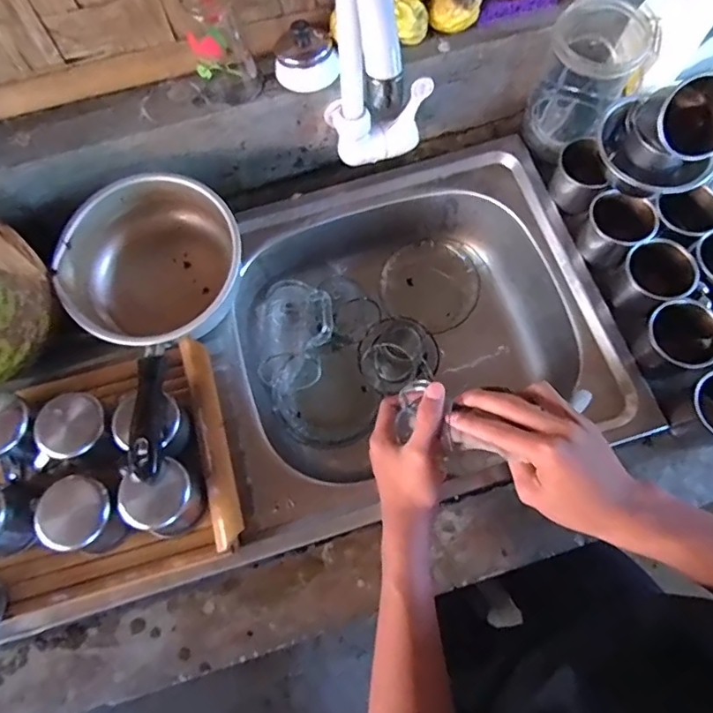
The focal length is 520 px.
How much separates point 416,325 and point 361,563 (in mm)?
329

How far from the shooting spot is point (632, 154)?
0.544 metres

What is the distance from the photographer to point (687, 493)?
21.08 inches

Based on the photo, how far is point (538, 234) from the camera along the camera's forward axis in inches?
24.74

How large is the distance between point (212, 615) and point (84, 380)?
0.927 feet

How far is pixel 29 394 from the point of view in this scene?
0.522 meters

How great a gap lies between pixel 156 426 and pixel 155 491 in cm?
5.9

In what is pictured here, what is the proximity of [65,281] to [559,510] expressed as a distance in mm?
540

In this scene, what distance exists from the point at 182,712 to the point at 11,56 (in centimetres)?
132.7

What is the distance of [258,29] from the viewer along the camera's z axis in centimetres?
56.2

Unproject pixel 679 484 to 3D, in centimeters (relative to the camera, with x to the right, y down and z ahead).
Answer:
(33.7, 13.3, 53.8)

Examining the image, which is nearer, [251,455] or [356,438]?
[251,455]

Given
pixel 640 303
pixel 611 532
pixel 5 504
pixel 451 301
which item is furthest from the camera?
pixel 451 301

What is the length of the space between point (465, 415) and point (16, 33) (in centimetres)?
57.5

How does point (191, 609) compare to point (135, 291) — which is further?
point (135, 291)

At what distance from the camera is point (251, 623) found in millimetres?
504

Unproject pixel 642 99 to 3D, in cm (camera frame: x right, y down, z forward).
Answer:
(30.6, -27.5, 55.1)

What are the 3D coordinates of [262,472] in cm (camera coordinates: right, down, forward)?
(-10.2, 12.5, 55.8)

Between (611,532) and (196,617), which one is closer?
(611,532)

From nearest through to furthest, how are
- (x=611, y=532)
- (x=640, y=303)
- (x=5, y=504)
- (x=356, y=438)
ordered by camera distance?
(x=611, y=532)
(x=5, y=504)
(x=640, y=303)
(x=356, y=438)

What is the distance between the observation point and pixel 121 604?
0.516 m

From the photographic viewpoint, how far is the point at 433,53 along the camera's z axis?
0.577m

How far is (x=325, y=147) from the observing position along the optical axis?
2.100ft
